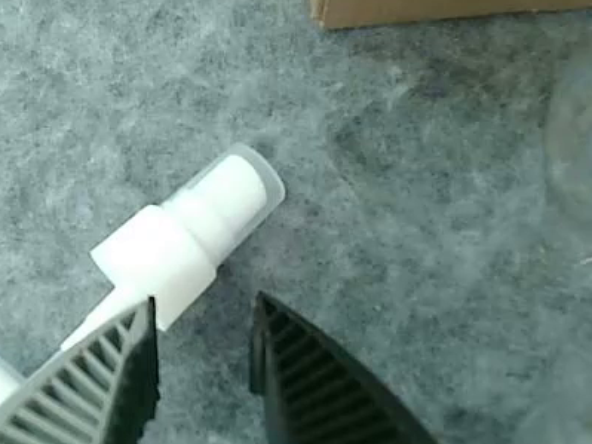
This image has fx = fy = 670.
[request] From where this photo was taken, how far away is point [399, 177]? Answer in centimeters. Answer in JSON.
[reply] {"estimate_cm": 15.5}
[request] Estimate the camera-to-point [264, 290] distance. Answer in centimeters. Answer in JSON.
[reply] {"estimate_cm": 15.1}
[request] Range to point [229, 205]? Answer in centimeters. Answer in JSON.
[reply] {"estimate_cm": 14.9}
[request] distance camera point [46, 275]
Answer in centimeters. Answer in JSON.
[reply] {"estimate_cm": 14.6}
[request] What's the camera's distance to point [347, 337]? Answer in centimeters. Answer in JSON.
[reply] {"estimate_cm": 14.8}
